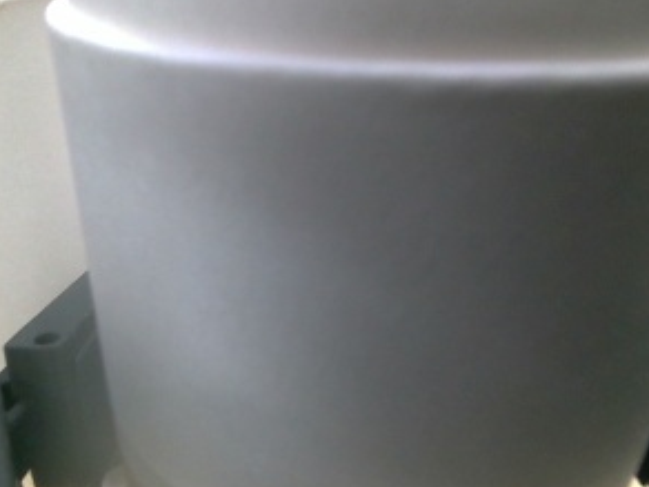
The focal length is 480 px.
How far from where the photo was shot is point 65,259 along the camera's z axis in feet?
0.391

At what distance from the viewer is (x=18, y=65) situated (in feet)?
0.323

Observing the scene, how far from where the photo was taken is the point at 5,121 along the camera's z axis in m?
0.102

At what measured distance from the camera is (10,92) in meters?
0.100

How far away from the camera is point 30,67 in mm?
99

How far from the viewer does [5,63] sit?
3.83 inches

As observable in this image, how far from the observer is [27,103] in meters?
0.102
